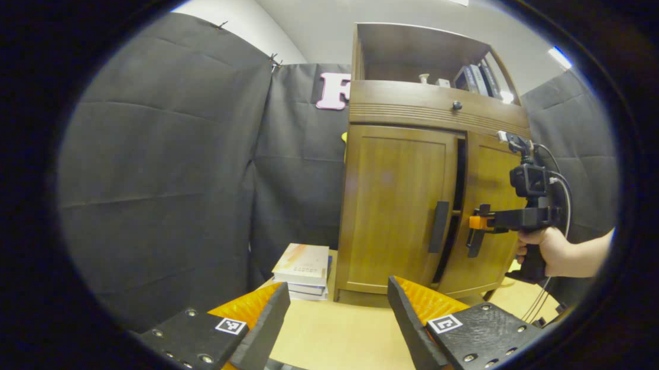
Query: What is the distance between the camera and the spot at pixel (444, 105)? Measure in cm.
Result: 42.9 cm.
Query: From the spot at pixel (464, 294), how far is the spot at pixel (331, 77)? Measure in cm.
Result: 154.6 cm.
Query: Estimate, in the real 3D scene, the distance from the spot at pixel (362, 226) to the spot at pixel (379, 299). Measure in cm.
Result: 38.6 cm.
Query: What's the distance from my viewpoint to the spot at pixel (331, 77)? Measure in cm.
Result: 114.3 cm.
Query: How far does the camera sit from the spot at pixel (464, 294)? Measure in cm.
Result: 39.7 cm.
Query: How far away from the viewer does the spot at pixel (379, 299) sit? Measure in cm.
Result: 57.6 cm.
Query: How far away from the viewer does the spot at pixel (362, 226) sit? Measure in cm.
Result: 50.4 cm.
